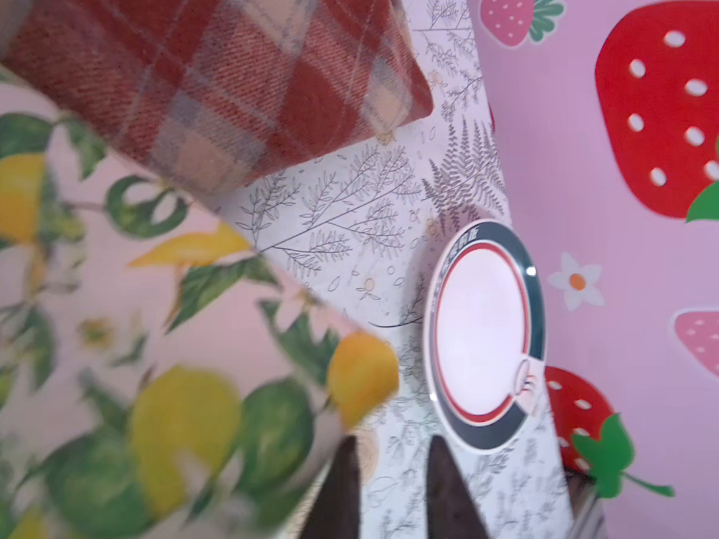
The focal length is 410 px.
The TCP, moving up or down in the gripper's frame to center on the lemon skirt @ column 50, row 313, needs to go 26 mm up.
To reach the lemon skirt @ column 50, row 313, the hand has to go left.
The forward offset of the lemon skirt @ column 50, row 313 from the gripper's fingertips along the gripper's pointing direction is 17 mm.
